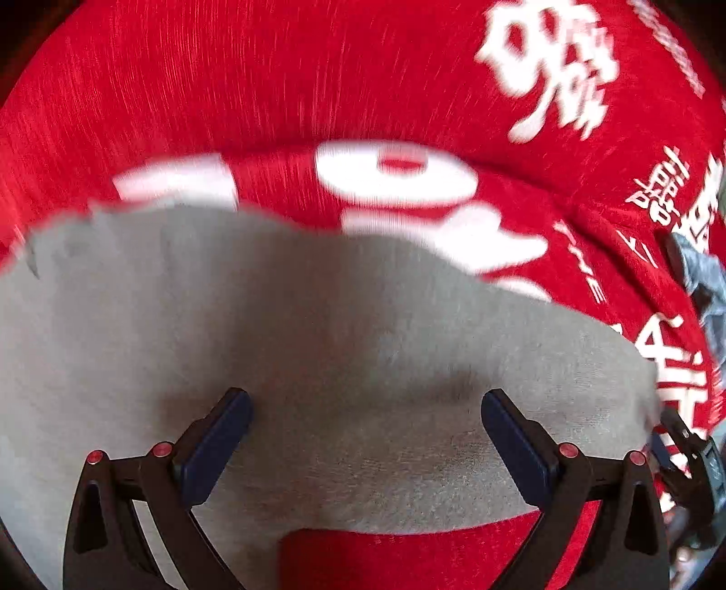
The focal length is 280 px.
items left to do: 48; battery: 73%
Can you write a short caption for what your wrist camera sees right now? A robot gripper hovers over grey cloth lying on a red printed fabric.
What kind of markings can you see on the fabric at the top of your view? It has white printed characters and lettering on it.
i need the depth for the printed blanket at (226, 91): 4.8 inches
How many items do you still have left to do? 48 items
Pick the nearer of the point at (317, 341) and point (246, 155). the point at (317, 341)
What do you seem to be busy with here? Handling cloth, perhaps folding it
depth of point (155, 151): 5.7 inches
